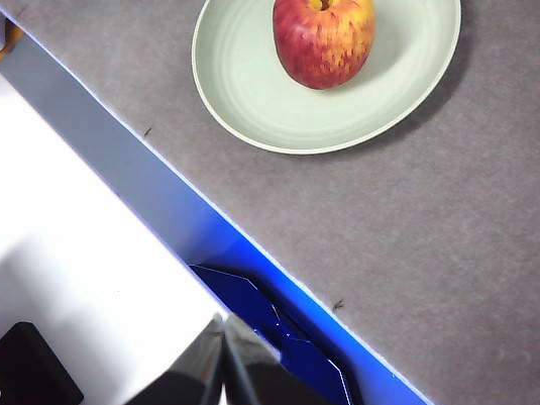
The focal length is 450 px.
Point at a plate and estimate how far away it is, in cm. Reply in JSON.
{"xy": [279, 115], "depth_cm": 36.4}
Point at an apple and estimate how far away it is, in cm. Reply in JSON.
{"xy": [323, 37], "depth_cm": 29.4}
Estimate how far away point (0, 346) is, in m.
0.36
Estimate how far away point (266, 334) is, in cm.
96.4
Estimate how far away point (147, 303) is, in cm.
35.6
